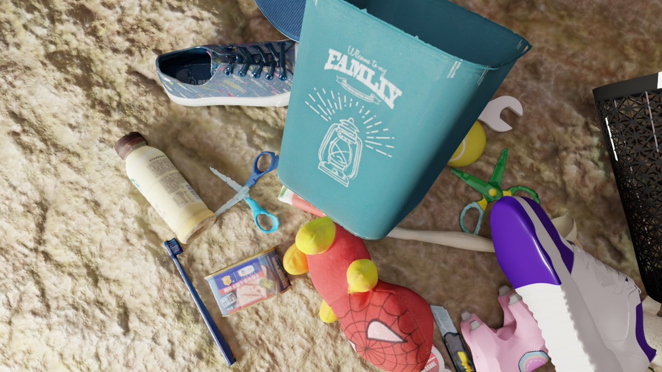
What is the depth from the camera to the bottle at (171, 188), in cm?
63.4
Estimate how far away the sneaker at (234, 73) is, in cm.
61.6
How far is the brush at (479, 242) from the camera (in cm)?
59.0
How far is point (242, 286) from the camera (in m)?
0.594
